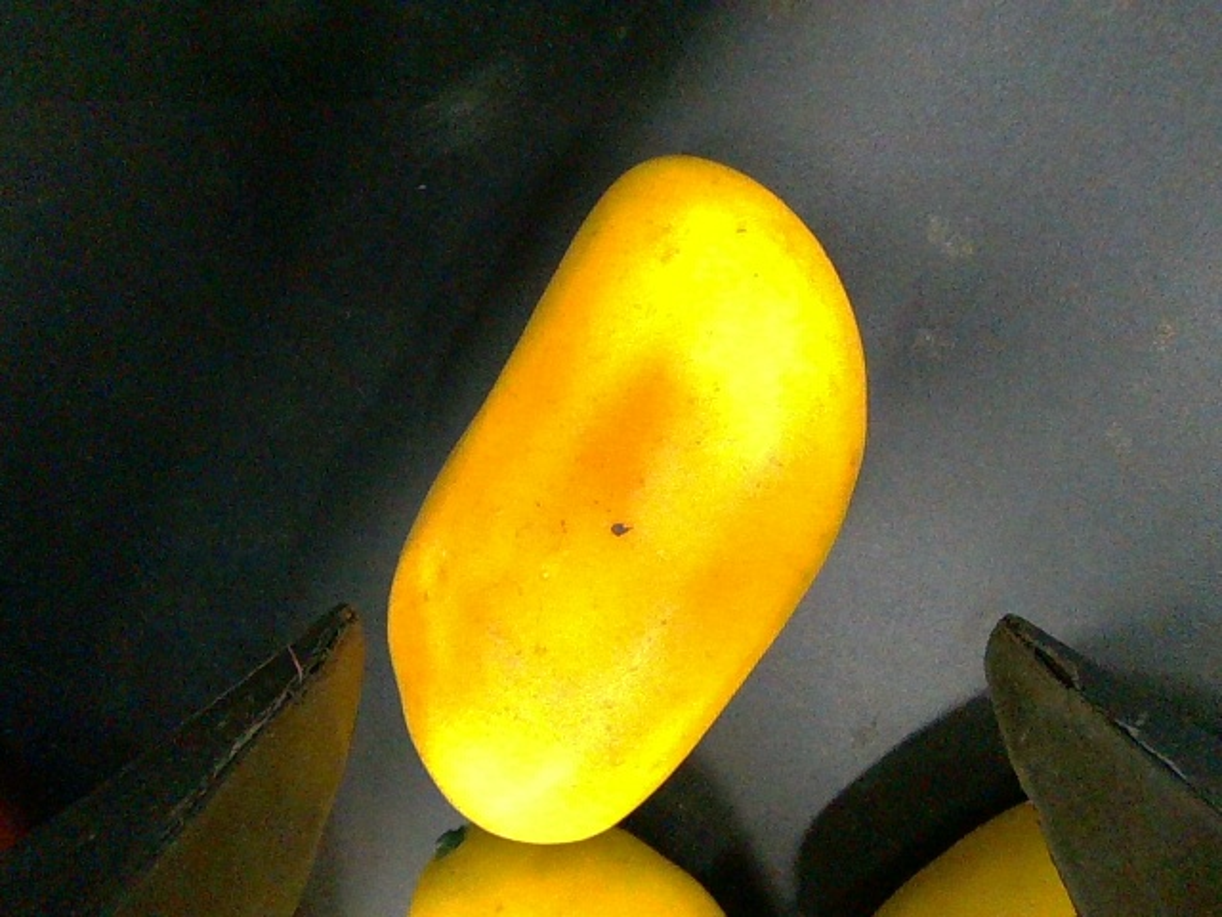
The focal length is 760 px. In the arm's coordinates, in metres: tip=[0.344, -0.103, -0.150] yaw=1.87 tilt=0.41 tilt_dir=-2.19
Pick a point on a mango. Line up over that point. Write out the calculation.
Mango: pixel (631, 476)
Spot straight below the gripper: (681, 615)
Error right in the image ≈ -0.007 m
Error up in the image ≈ 0.020 m
Image right, in the arm's axes = (cos(yaw), sin(yaw)) = (cos(1.87), sin(1.87)) = (-0.295, 0.956)
Image up, in the arm's axes = (-sin(yaw), cos(yaw)) = (-0.956, -0.295)
Move = error right × image right + error up × image up = -0.007 × (-0.295, 0.956) + 0.020 × (-0.956, -0.295) = (-0.017, -0.013) m
Target = tip + move = (0.344, -0.103) + (-0.017, -0.013) = (0.327, -0.116) m
Length of the move = √((-0.017)² + (-0.013)²) = 0.021 m
Lined up before moving (within 0.02 m)? 0.021 ≥ 0.02, so no
